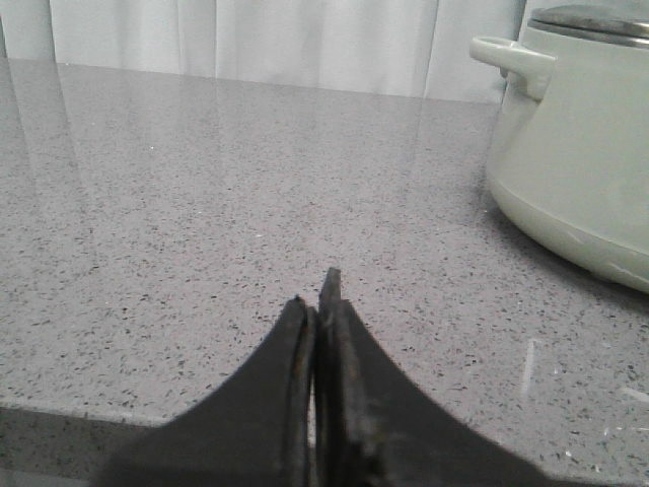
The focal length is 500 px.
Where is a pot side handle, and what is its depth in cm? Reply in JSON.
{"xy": [532, 66], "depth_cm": 28.5}
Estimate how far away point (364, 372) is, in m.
0.085
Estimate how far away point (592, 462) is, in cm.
18.4
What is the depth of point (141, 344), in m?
0.225
